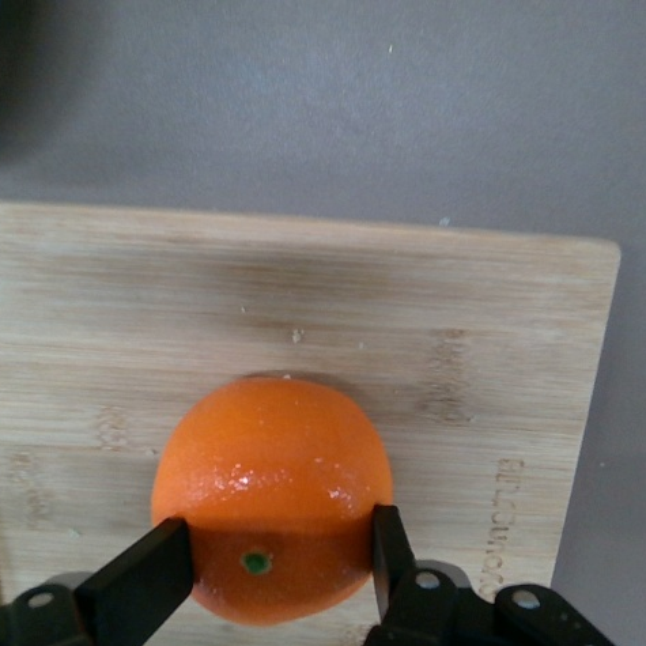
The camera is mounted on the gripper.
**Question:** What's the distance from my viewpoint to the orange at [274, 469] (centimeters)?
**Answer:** 14.6 cm, roughly.

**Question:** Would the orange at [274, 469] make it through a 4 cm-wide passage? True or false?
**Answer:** False.

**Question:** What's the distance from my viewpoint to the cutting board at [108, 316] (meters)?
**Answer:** 0.186 m from the camera.

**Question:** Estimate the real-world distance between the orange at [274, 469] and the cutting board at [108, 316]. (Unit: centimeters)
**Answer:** Roughly 8.6 cm in a straight line.

